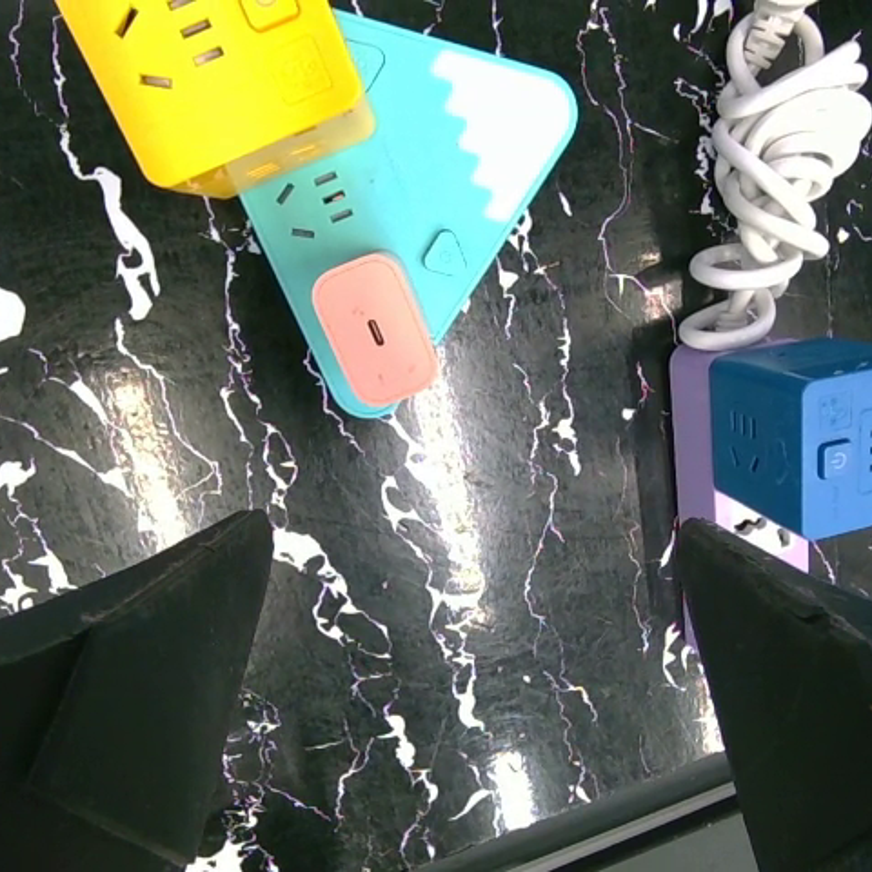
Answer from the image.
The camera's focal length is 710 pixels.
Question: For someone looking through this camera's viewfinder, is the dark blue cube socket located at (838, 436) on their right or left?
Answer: right

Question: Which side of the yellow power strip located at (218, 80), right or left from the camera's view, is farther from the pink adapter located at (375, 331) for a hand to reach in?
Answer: left

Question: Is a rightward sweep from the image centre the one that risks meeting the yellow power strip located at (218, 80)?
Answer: no

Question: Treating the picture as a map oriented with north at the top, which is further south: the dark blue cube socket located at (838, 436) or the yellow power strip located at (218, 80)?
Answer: the dark blue cube socket

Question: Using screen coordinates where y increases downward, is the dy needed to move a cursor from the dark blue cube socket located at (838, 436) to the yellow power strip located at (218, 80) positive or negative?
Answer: negative

